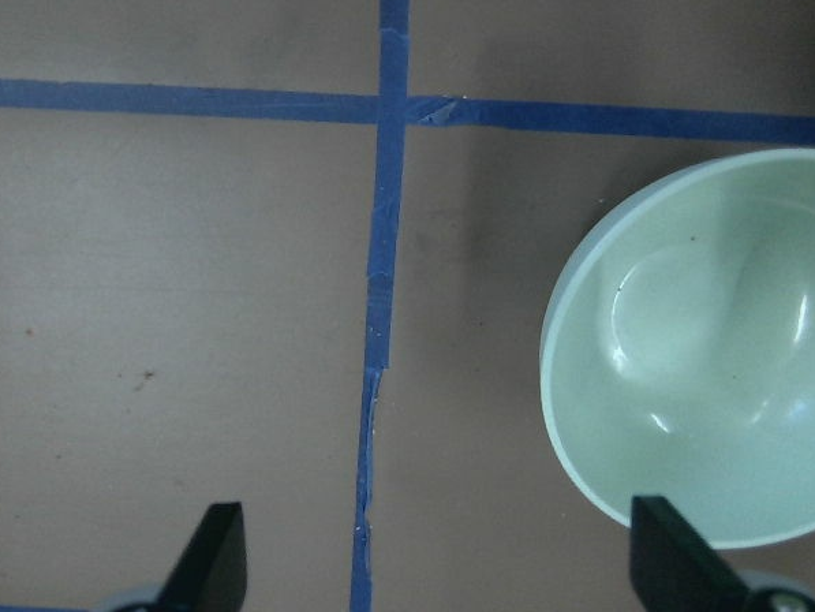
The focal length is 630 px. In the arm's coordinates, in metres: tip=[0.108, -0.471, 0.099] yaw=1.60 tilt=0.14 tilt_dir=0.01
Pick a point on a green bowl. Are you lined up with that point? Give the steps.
Green bowl: at (681, 331)
Spot straight below the gripper: (416, 362)
Gap right in the image ≈ 0.104 m
Gap up in the image ≈ 0.013 m
Image right, in the arm's axes = (cos(yaw), sin(yaw)) = (cos(1.60), sin(1.60)) = (-0.029, 1.000)
Image up, in the arm's axes = (-sin(yaw), cos(yaw)) = (-1.000, -0.029)
Move = gap right × image right + gap up × image up = 0.104 × (-0.029, 1.000) + 0.013 × (-1.000, -0.029) = (-0.016, 0.104) m
Goal = tip + move = (0.108, -0.471) + (-0.016, 0.104) = (0.092, -0.367) m
Distance to move = √((-0.016)² + 0.104²) = 0.105 m
Lined up (within 0.02 m)? 0.105 ≥ 0.02, so no
